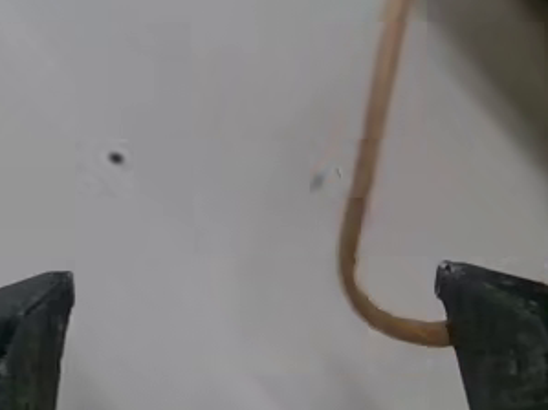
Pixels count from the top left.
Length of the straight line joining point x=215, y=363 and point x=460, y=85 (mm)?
126 mm
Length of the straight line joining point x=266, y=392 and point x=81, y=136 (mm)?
76 mm
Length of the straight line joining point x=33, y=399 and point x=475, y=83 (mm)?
189 mm
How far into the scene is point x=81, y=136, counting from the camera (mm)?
174 mm
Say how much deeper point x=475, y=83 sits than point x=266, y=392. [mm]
83 mm
